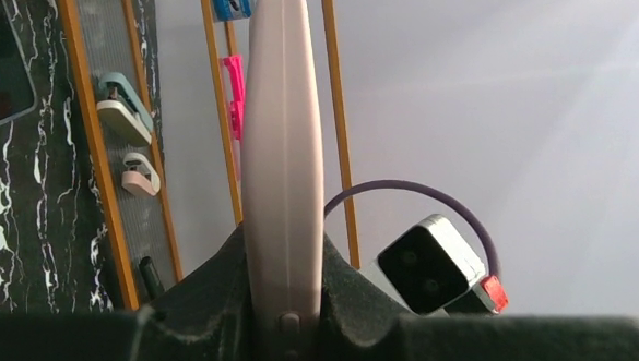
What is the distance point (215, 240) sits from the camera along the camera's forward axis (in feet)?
2.540

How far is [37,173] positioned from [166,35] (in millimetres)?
461

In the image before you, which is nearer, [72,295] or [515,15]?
[72,295]

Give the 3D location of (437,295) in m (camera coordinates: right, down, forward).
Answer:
(0.063, 0.062, 0.259)

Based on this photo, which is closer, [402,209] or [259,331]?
[259,331]

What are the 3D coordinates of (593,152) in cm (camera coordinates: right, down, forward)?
(43.5, -4.5, 77.5)

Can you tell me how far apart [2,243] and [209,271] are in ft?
1.159

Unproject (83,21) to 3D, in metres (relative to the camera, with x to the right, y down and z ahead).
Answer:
(-0.264, -0.178, 0.507)

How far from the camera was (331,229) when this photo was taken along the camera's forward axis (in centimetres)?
67.6

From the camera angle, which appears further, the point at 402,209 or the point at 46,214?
the point at 402,209

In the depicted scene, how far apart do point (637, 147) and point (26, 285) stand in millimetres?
856

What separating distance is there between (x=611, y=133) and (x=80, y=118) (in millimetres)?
779

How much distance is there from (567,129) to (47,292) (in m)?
0.767

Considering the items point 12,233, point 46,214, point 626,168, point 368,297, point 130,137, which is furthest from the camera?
point 626,168

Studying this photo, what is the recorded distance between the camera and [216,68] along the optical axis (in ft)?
1.685

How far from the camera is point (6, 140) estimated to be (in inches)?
14.94

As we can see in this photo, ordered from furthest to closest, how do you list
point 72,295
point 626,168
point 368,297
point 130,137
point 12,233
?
point 626,168, point 130,137, point 72,295, point 12,233, point 368,297

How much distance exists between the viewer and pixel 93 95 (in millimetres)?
496

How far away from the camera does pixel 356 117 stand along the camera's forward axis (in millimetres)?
811

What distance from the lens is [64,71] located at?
1.587 ft

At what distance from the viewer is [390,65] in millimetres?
818

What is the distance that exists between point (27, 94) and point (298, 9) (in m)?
0.396

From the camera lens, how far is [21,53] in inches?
15.50
